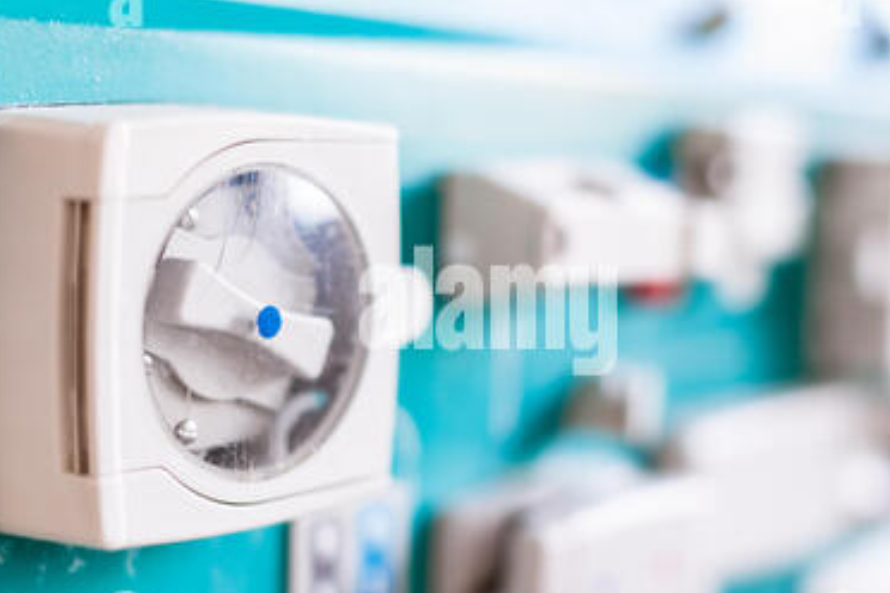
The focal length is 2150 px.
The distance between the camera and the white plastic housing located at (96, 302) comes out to 27in.
